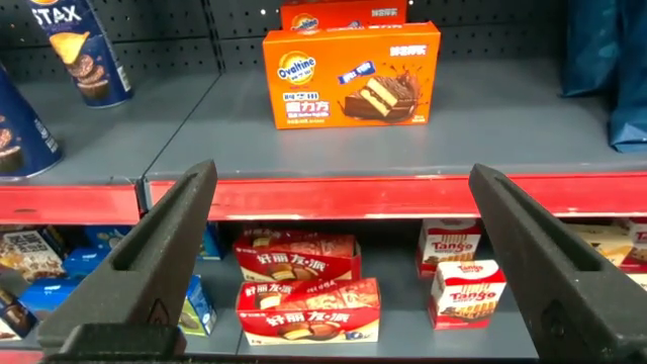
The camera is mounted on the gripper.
- the orange box at column 351, row 75 width estimate (centimetres): 10.3
- Euclidean distance the orange box at column 351, row 75 to the can at column 66, row 16 (centimetres): 37.0
- length (the orange box at column 351, row 75) (centimetres): 17.6
